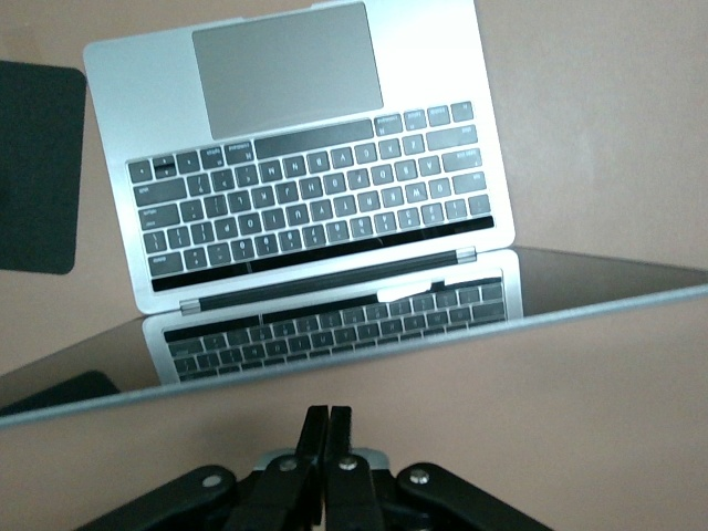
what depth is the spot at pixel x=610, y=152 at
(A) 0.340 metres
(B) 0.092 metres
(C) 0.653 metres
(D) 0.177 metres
A
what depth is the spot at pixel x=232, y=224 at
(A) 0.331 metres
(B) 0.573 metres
A
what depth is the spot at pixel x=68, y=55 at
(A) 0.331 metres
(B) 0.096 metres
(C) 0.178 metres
A
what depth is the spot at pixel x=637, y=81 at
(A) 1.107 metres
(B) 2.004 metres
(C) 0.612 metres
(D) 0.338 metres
D
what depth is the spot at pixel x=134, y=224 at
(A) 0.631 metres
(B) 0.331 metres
B
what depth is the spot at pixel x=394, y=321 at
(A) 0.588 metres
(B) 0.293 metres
B
